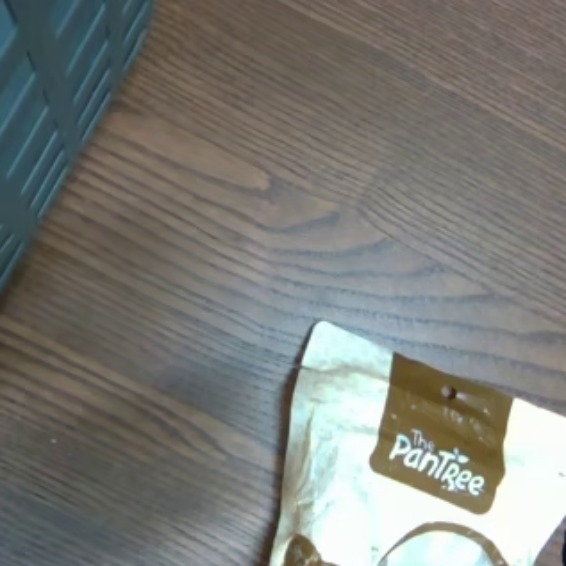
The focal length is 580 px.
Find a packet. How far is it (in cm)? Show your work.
Position in the image: (434, 463)
Edge pixels: (285, 480), (535, 555)
Span in the image = √((535 − 285)² + (555 − 480)²) = 261 px
Real span ≈ 13.2 cm
Distance = focal length × real span ÷ span in the image = 580 × 13.2 ÷ 261 = 29.3 cm
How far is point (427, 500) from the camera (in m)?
0.28
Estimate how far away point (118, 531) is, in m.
0.28
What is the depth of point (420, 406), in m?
0.28
